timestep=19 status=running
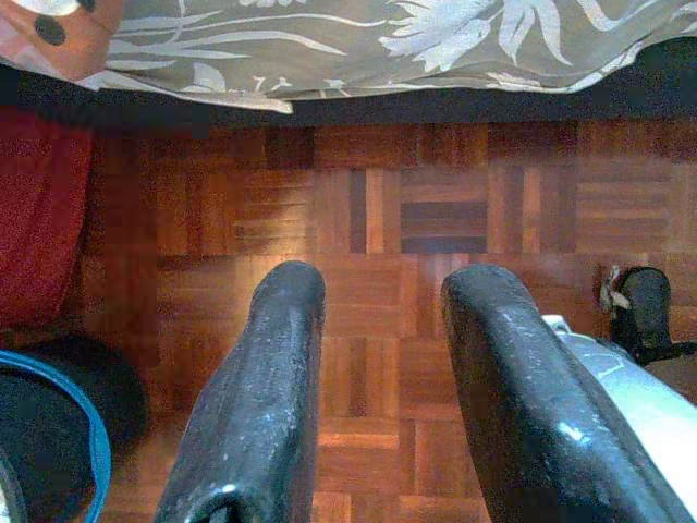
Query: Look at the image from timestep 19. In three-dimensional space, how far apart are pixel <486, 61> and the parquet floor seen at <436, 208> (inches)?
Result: Best guess: 12.2 inches.
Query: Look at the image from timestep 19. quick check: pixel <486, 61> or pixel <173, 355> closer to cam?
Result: It's pixel <486, 61>.
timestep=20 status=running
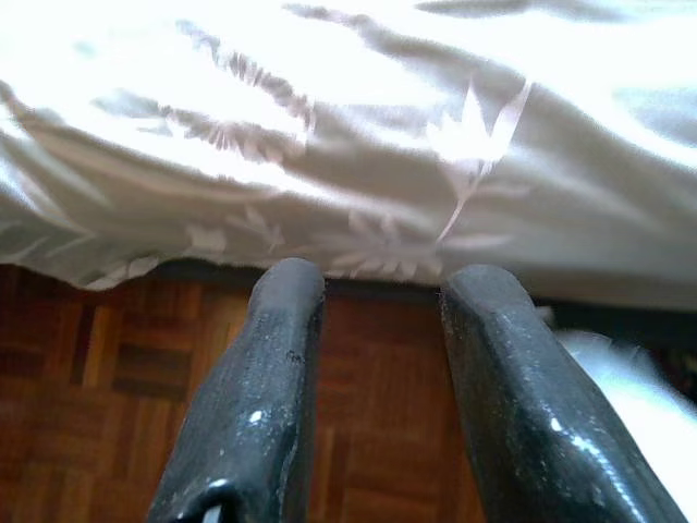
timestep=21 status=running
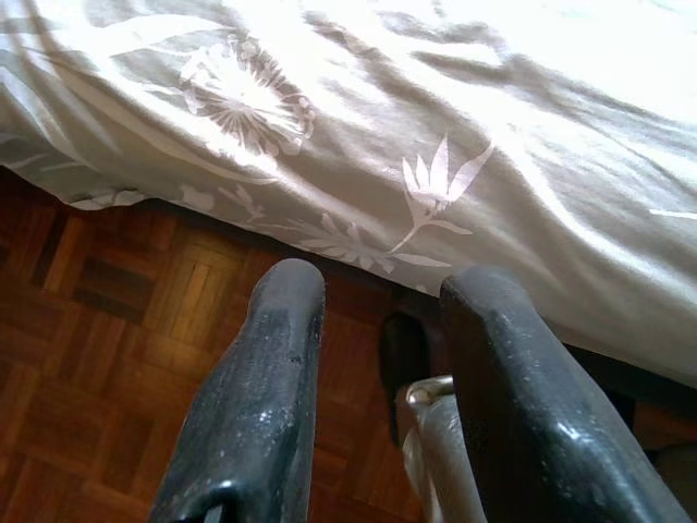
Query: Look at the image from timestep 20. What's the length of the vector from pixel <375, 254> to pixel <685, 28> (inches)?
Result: 7.1 inches or so.
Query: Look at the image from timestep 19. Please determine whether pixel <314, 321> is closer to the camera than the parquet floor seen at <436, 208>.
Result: Yep.
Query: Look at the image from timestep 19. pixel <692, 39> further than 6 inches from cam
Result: Yep.
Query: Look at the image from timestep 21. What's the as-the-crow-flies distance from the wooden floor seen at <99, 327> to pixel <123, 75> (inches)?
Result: It comes to 22.7 inches.
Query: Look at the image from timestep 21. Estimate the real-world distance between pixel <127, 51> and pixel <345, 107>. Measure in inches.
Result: approx 5.4 inches
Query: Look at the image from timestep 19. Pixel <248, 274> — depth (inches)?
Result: It's about 27.4 inches away.
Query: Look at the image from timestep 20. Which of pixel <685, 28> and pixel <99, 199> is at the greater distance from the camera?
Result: Farther: pixel <99, 199>
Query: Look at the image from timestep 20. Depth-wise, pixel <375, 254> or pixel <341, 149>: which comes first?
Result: pixel <341, 149>
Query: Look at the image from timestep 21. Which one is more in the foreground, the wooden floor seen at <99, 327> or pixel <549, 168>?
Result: That's pixel <549, 168>.
